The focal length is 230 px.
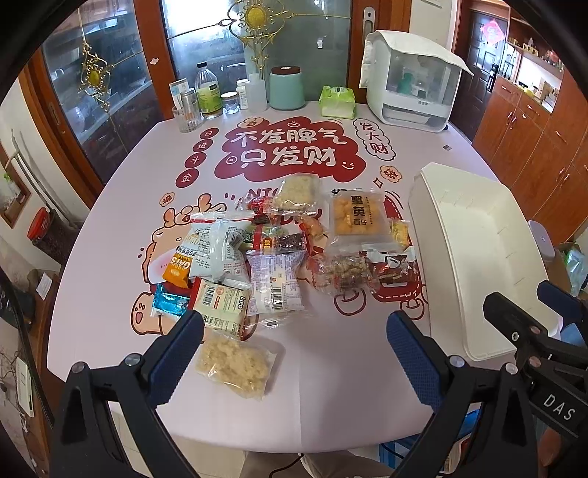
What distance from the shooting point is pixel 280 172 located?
1.410 feet

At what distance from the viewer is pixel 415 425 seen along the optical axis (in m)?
0.189

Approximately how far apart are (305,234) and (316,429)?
258 millimetres

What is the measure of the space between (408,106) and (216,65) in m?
0.611

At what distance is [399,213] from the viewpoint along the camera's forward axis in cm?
36.8

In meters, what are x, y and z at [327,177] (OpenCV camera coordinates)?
(0.067, -0.140, 0.420)

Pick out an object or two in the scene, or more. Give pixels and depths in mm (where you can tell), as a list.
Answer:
- snack packets (272,254): 296 mm
- clear rice-crisp pack (235,362)
- yellow crab-roe pack (358,220): 308 mm

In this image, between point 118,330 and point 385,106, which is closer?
point 118,330

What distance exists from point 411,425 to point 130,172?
797mm

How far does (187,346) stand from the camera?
0.088 meters

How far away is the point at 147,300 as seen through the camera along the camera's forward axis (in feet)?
0.957

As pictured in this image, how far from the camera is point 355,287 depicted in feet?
0.975

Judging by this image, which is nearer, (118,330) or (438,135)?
(118,330)

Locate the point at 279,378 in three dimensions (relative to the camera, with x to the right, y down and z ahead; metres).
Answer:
(-0.015, 0.154, 0.238)

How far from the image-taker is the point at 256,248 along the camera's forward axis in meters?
0.315

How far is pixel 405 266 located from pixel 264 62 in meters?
0.726

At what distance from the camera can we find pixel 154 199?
1.350ft
